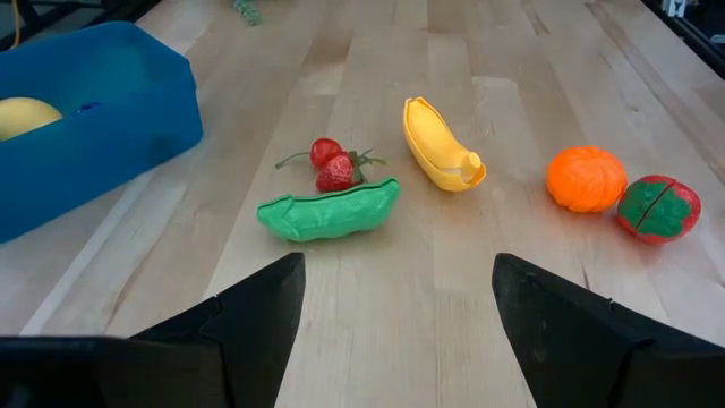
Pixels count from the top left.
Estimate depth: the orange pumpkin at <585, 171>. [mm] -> About 246 mm
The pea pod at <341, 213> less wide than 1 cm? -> No
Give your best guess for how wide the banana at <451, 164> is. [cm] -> About 3.2 cm
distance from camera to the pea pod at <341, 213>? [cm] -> About 23.0 cm
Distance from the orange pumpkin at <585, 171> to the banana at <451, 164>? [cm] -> About 9.0 cm
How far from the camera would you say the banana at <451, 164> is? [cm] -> About 25.2 cm
